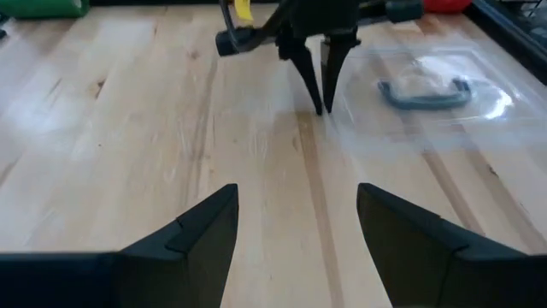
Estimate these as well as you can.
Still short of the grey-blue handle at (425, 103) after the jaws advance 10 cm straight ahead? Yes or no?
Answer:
Yes.
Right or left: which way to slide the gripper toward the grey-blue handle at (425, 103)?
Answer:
That's right.
